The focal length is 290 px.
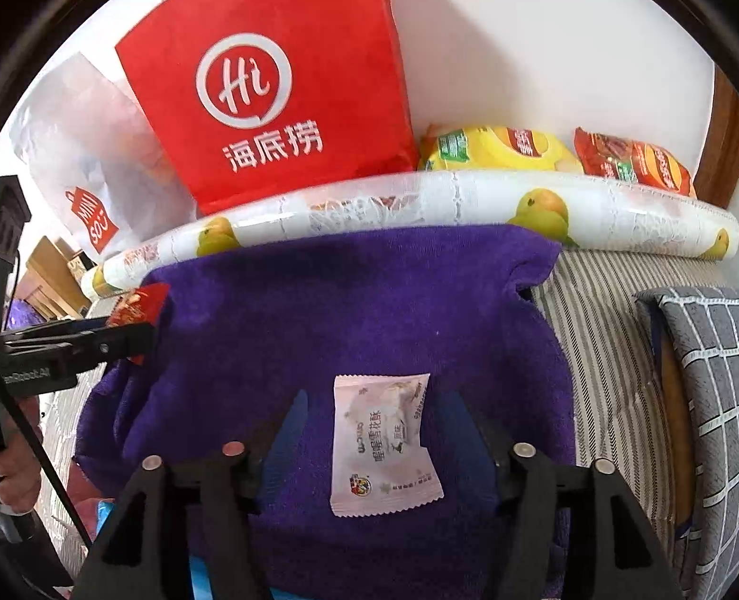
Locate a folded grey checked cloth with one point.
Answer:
(710, 374)

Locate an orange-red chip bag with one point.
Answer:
(634,161)

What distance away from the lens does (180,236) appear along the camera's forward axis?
223mm

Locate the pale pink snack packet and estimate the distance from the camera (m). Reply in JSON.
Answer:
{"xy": [383, 445], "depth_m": 0.120}

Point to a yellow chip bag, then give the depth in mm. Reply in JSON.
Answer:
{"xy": [497, 149], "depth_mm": 218}

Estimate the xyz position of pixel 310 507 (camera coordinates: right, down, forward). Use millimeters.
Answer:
(-31, 105, 118)

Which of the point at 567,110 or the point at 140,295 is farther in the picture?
the point at 567,110

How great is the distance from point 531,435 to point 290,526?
5.03 inches

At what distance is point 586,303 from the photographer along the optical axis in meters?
0.17

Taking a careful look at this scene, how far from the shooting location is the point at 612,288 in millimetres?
167

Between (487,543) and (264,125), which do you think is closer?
(487,543)

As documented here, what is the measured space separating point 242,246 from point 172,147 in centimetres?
13.7

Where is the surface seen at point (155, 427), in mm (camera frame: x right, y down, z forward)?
(-165, 94, 163)

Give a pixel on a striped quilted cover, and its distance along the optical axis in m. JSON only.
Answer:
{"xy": [606, 336], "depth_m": 0.148}

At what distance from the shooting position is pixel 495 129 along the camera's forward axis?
227 mm

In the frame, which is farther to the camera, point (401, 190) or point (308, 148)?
point (308, 148)

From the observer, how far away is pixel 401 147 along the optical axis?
20.5 centimetres

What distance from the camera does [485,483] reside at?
66 mm

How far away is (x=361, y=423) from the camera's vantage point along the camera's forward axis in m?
0.13

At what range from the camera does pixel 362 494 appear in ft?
0.37

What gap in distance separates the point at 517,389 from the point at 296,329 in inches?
5.58

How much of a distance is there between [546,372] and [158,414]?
0.845ft
